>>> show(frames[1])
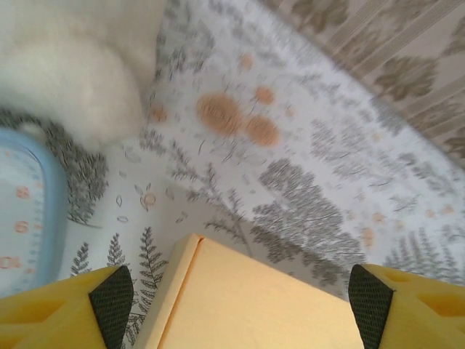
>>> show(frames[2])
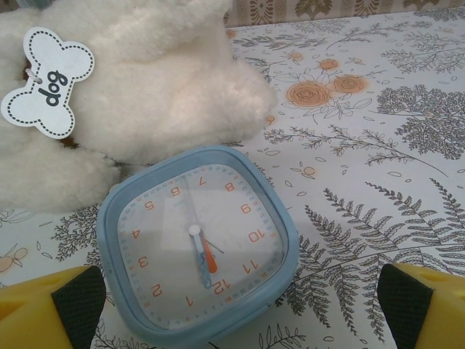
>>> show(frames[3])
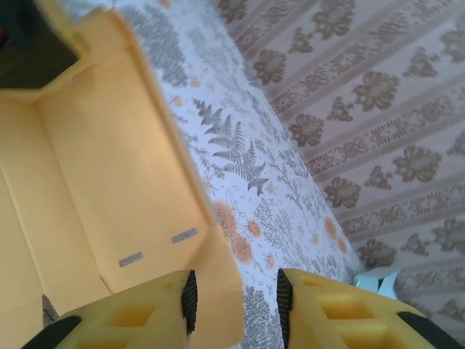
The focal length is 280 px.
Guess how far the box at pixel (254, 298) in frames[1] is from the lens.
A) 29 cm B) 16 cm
B) 16 cm

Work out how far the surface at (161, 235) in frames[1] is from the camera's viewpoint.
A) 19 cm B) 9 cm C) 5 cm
A) 19 cm

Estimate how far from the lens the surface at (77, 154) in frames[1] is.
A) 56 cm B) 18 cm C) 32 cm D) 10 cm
B) 18 cm

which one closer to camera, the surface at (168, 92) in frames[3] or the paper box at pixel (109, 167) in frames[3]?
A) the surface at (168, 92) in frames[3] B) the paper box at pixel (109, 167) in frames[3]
B) the paper box at pixel (109, 167) in frames[3]

